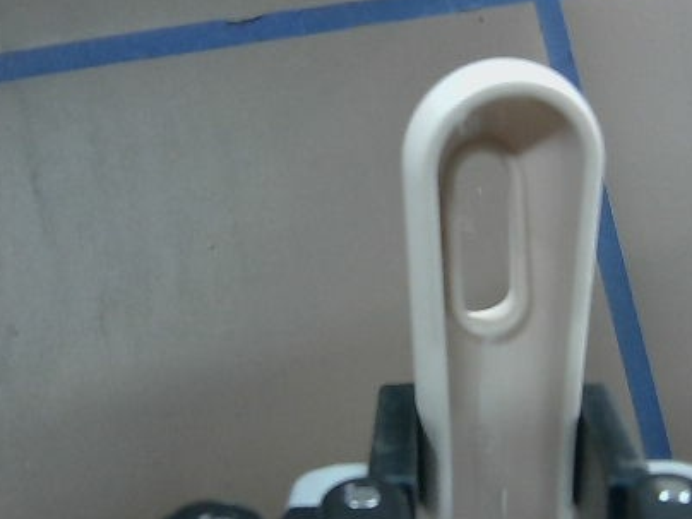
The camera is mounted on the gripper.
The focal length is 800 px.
At what distance from the camera does the spot at pixel <48, 107> appear?
27.9 centimetres
Please report the distance between the lens and the spot at pixel <264, 362>.
27.4 centimetres
i need the depth for the spot at pixel <146, 461>
27.0 centimetres
How far is the spot at pixel <216, 317> from where the picture was taken?
27.5 centimetres
Report the depth value at the spot at pixel <648, 453>.
27.6 centimetres
Where along the depth axis is the spot at pixel <297, 156>, counting from the camera?
28.1 centimetres
How far off is the spot at pixel <2, 461> from whoever took this picture?
26.8 centimetres
Any idea how far the spot at pixel <146, 461> is from the spot at pixel <216, 317>?
5.1 centimetres
